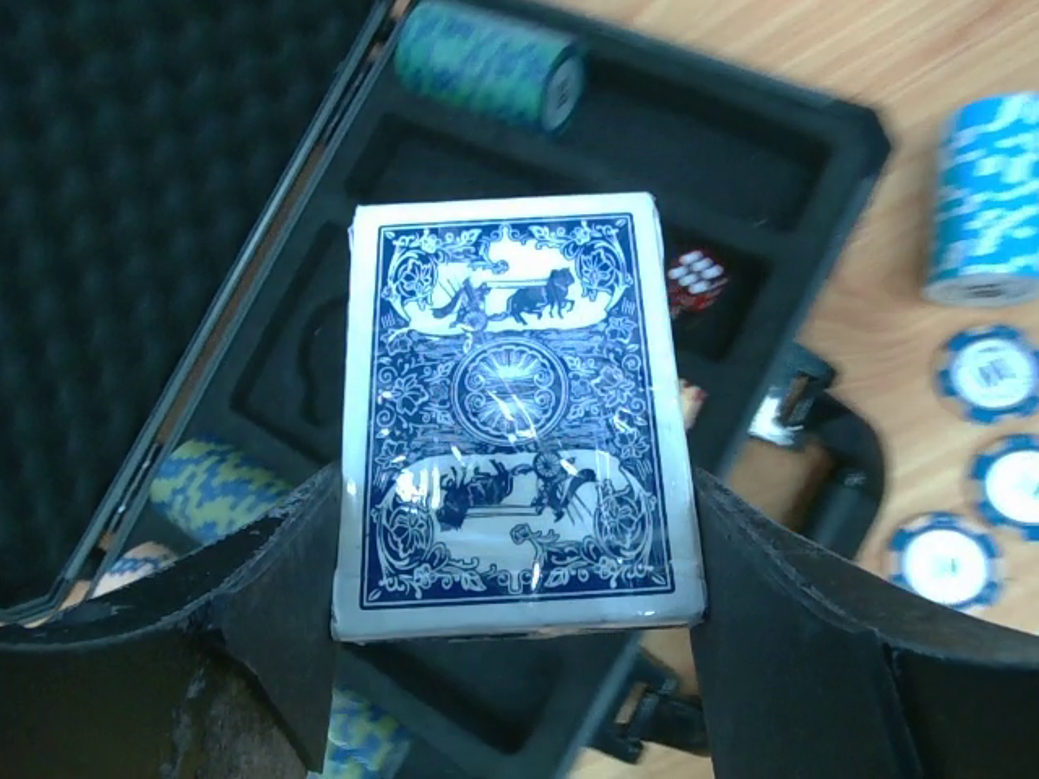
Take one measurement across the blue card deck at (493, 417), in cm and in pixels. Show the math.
Actual size ~ 6.3 cm
Opposite edges: (344, 425), (678, 408)
Size in the image = sqrt((678 - 344)**2 + (425 - 408)**2) = 334 px
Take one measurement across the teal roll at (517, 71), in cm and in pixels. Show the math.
Actual size ~ 7.7 cm
Opposite edges: (400, 37), (582, 91)
Size in the image = sqrt((582 - 400)**2 + (91 - 37)**2) = 190 px
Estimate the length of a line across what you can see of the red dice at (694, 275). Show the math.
Actual size ~ 2.1 cm
Opposite edges: (690, 253), (702, 308)
Size in the image = sqrt((702 - 690)**2 + (308 - 253)**2) = 56 px
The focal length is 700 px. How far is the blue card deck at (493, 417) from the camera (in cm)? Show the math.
Distance = focal length * actual size / size in the image = 700 * 6.3 / 334 = 13.2 cm
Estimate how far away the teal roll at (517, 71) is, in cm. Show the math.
Distance = focal length * actual size / size in the image = 700 * 7.7 / 190 = 28.4 cm
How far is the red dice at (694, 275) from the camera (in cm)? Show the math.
Distance = focal length * actual size / size in the image = 700 * 2.1 / 56 = 26.2 cm
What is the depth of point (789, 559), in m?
0.094
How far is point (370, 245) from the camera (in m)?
0.150
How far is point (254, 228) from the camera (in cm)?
30.1
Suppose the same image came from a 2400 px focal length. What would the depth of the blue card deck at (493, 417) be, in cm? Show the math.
Distance = focal length * actual size / size in the image = 2400 * 6.3 / 334 = 45.3 cm
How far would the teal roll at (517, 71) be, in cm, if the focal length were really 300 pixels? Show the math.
Distance = focal length * actual size / size in the image = 300 * 7.7 / 190 = 12.2 cm
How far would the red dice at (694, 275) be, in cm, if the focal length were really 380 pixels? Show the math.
Distance = focal length * actual size / size in the image = 380 * 2.1 / 56 = 14.2 cm
